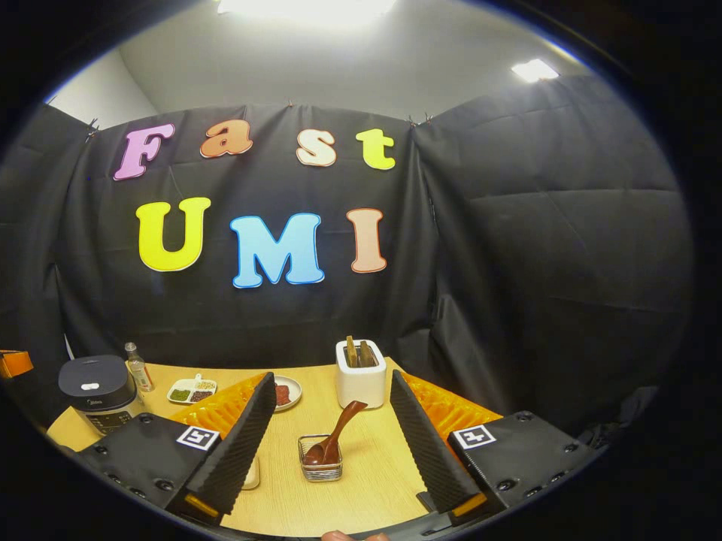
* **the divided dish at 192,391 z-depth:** 0.53 metres.
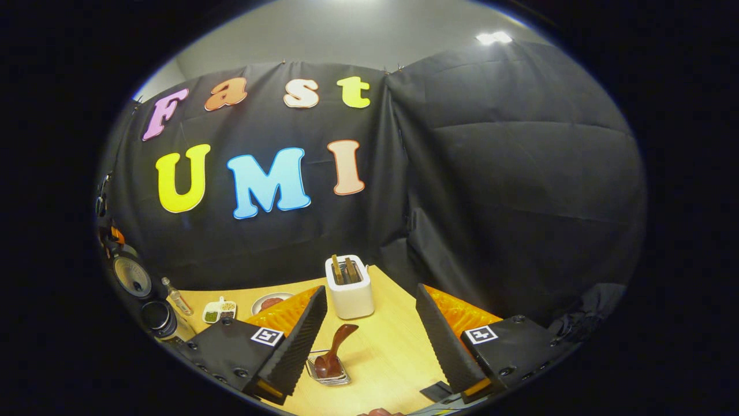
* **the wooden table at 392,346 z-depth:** 0.36 metres.
